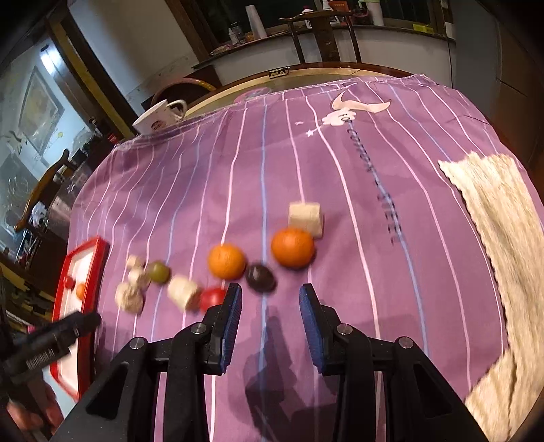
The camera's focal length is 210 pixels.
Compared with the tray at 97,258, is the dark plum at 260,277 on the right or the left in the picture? right
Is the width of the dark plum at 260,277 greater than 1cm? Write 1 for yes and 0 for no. 1
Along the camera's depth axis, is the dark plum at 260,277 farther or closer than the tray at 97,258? closer
